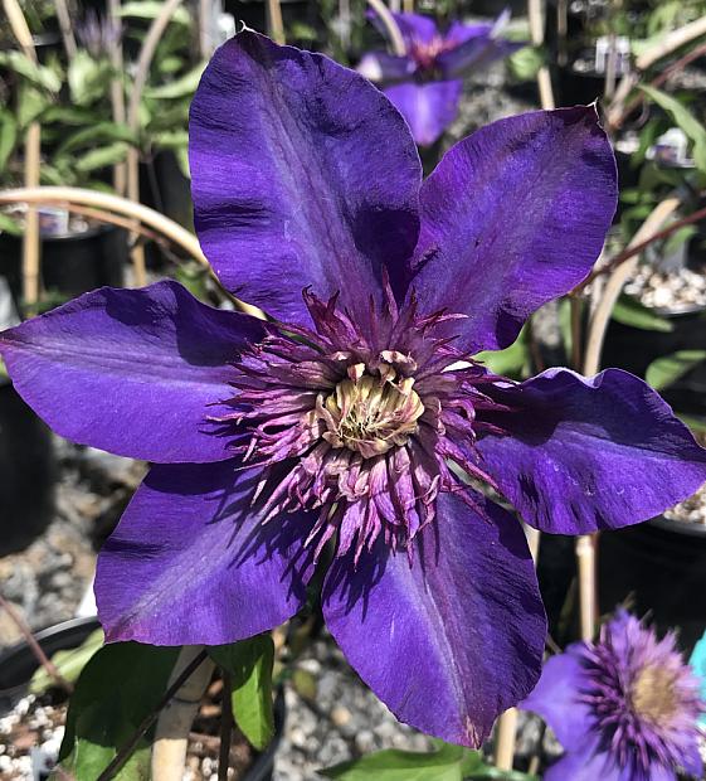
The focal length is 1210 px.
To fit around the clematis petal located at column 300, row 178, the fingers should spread 5.3 cm.
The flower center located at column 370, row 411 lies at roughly 29.4 cm from the camera.
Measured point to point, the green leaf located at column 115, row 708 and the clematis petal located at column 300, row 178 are 15.0 cm apart.
